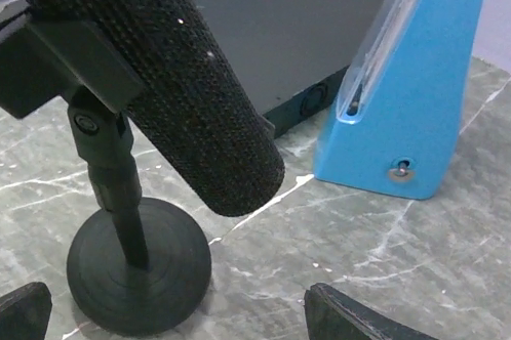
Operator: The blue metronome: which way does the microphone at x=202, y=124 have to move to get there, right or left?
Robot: right
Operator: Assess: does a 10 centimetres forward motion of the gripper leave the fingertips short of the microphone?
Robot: nope
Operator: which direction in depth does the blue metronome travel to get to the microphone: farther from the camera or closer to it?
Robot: closer
